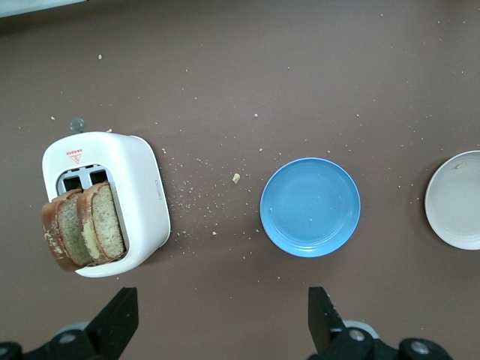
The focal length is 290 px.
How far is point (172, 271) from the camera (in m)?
0.60
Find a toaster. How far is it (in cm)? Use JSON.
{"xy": [85, 159], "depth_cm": 42.8}
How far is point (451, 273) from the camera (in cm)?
60.0
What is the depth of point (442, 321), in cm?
60.9
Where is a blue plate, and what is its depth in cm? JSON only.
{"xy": [310, 198], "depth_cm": 58.5}
